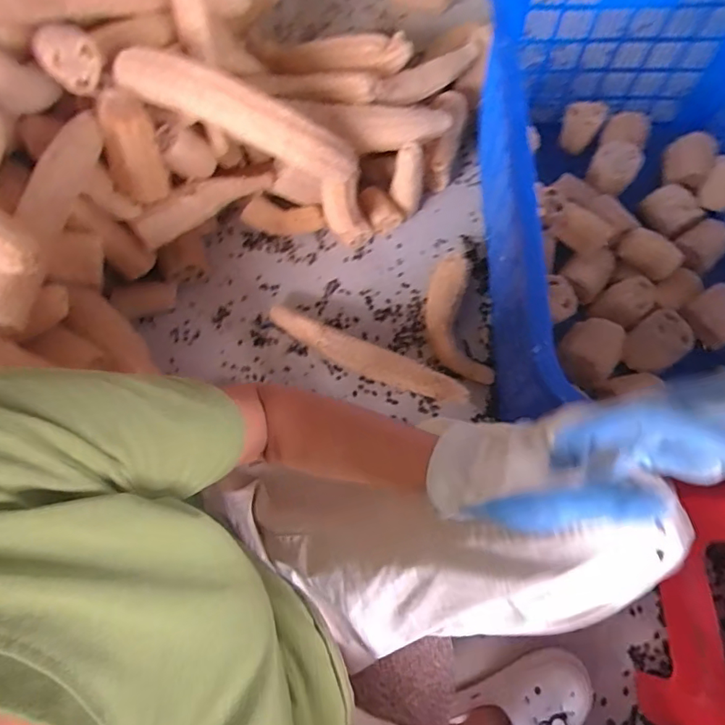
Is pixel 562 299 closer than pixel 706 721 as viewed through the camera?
No

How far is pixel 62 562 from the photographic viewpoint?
216 mm

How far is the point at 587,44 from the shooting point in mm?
936

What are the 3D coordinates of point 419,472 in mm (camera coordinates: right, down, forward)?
(40, 77, 342)

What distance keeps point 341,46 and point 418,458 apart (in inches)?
35.08

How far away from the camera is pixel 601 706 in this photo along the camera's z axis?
2.467 ft

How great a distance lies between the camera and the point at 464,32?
1.129 metres

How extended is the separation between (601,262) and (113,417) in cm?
87.1

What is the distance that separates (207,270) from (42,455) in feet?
2.776

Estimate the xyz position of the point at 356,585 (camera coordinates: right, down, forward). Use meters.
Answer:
(-0.005, 0.181, 0.396)

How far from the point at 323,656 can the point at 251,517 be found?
0.426ft

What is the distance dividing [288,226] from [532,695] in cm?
91.5

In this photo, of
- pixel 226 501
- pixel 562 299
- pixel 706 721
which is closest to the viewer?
pixel 226 501

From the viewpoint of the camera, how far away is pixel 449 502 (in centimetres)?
33.4

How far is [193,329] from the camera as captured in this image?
996 mm

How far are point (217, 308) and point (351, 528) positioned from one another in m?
0.694

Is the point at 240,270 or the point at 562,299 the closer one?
the point at 562,299

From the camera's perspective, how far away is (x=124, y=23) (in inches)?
33.14

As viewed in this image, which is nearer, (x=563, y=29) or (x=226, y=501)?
(x=226, y=501)

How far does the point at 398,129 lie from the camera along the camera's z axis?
35.07 inches

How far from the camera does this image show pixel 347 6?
4.271 feet

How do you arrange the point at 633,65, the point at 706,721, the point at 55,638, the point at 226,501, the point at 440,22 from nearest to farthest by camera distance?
the point at 55,638 → the point at 226,501 → the point at 706,721 → the point at 633,65 → the point at 440,22

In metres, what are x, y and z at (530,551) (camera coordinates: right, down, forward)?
(0.125, 0.141, 0.363)
